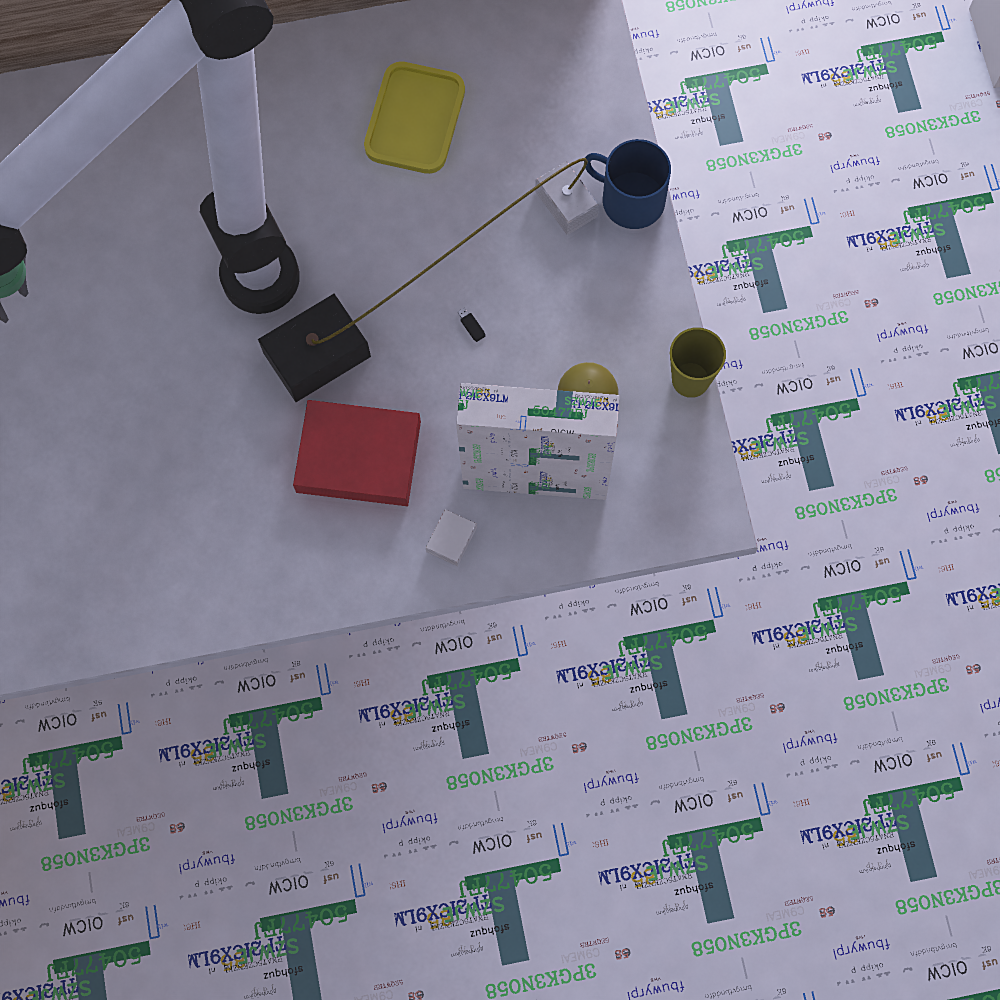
Q: distance between the box at (451, 537) and the tray at (414, 117)? Spell it out.
sixty-five centimetres

Not the pixel distance, the real one: how far is the cup at (695, 360) from the spot at (222, 245)? Spell it out.
sixty-seven centimetres

What is the direct line distance between the spot at (429, 98) and the spot at (287, 361)? Spell it out.
forty-eight centimetres

Now determine: the box at (451, 537) or the spot at (724, 392), which is farther from the camera?
the spot at (724, 392)

